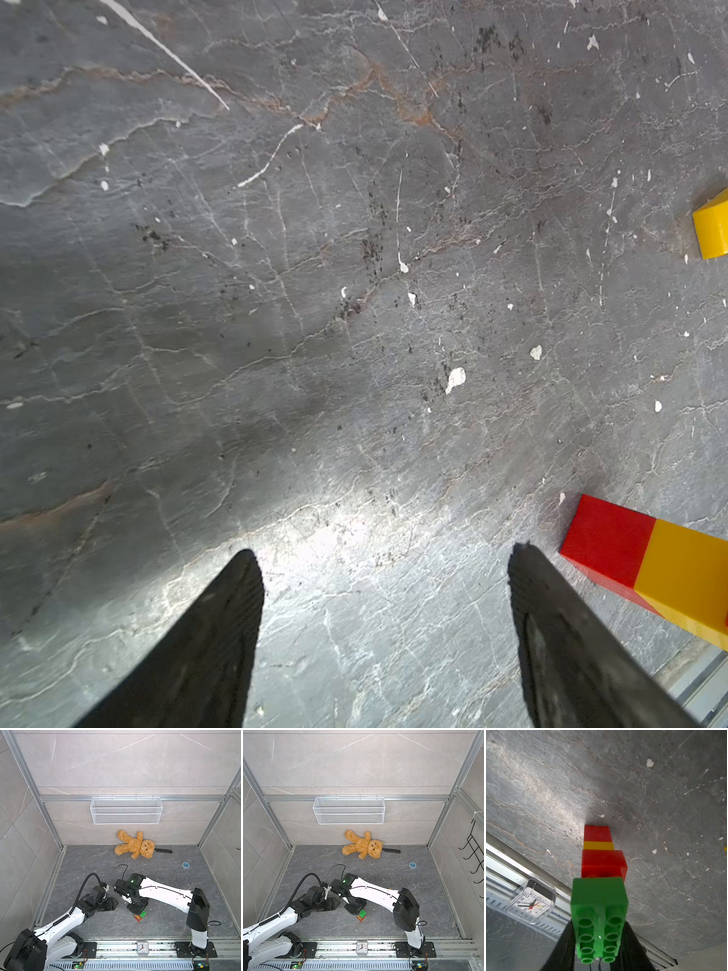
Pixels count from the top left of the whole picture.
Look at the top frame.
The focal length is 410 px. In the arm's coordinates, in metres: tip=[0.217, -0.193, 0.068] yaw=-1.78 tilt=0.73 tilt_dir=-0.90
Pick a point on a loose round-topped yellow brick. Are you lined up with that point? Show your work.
Loose round-topped yellow brick: pixel (725, 220)
Where the gripper would land, going straight down: (310, 511)
Error right in the picture ≈ 0.274 m
Error up in the picture ≈ 0.138 m
Picture right, in the arm's axes = (cos(yaw), sin(yaw)) = (cos(-1.78), sin(-1.78)) = (-0.208, -0.978)
Picture up, in the arm's axes = (-sin(yaw), cos(yaw)) = (0.978, -0.208)
Move = error right × picture right + error up × picture up = 0.274 × (-0.208, -0.978) + 0.138 × (0.978, -0.208) = (0.078, -0.297) m
New position = tip + move = (0.217, -0.193) + (0.078, -0.297) = (0.295, -0.490) m
Distance to move = √(0.078² + (-0.297)²) = 0.307 m
Lined up (within 0.02 m)? 0.307 ≥ 0.02, so no
